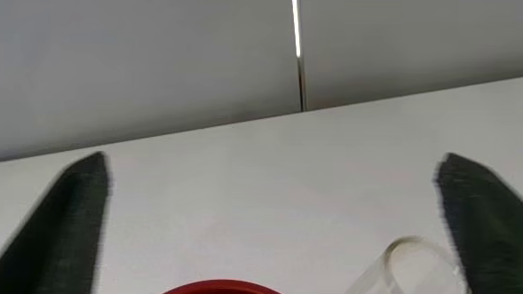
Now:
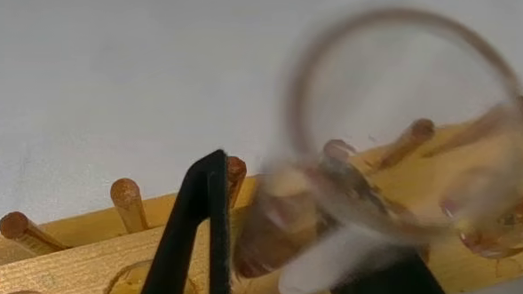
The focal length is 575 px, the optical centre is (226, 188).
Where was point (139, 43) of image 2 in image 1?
out of view
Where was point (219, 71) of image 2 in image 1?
out of view
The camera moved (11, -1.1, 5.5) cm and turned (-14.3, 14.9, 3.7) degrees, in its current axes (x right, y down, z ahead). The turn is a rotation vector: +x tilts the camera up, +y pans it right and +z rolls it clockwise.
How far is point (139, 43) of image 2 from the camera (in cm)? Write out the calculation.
In image 1: out of view, so can't triangulate
Depth ≈ 24.8 cm
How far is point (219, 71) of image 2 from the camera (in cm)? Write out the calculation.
In image 1: out of view, so can't triangulate
Depth ≈ 24.6 cm
